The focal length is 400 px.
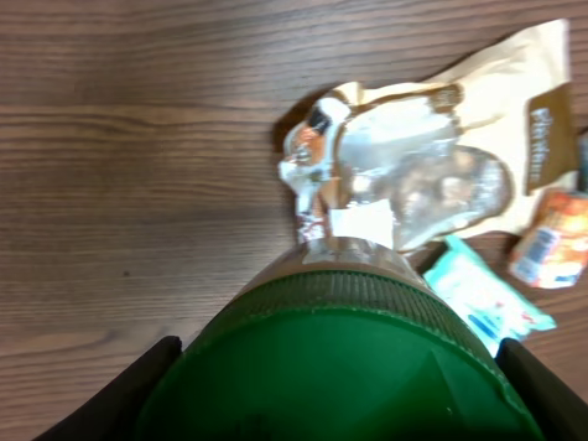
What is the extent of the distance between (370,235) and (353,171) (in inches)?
1.76

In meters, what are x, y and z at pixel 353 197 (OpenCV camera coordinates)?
(0.039, -0.015, 0.260)

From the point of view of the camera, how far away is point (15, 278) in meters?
0.286

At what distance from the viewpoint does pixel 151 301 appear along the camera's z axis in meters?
0.303

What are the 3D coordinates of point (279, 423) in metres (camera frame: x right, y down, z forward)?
(-0.002, 0.032, 0.063)

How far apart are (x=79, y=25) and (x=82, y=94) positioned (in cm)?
3.9

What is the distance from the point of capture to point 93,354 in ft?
1.025

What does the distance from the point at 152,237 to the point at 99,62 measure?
11.6cm

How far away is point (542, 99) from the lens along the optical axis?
25.8cm

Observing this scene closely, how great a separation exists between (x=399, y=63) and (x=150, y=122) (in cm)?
16.8

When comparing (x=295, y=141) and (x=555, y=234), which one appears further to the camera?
(x=555, y=234)

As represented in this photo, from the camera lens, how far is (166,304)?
1.002 ft

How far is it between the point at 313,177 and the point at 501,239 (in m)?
0.175

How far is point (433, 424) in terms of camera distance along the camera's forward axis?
6.1cm

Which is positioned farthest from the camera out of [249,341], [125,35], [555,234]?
[555,234]

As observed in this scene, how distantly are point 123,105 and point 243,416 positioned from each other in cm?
24.1

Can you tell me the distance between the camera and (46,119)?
25.6 centimetres

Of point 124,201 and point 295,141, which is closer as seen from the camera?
point 295,141

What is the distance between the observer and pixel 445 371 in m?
0.061

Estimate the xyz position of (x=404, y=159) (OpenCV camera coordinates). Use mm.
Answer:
(73, -41, 263)

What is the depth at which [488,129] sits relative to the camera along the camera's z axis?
0.258m

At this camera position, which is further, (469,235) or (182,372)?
(469,235)

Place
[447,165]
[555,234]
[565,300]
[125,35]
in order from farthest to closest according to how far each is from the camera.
[565,300], [555,234], [447,165], [125,35]
